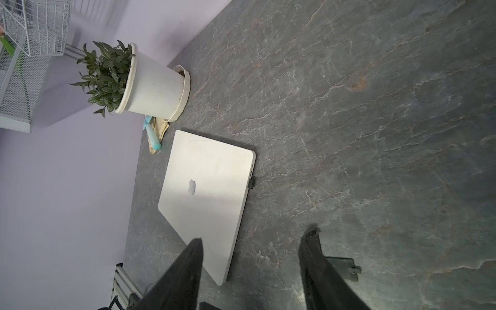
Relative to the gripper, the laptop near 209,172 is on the left.
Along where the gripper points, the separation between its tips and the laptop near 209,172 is 240 mm.
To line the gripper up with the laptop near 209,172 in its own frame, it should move 85 mm to the left and 110 mm down.
